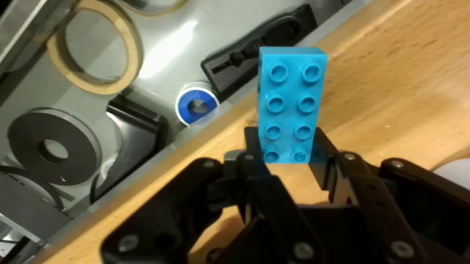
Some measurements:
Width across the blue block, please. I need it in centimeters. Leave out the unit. 3.3
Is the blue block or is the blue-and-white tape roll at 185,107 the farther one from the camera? blue-and-white tape roll
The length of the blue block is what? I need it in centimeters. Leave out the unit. 6.6
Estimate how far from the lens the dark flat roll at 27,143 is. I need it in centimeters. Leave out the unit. 38.1
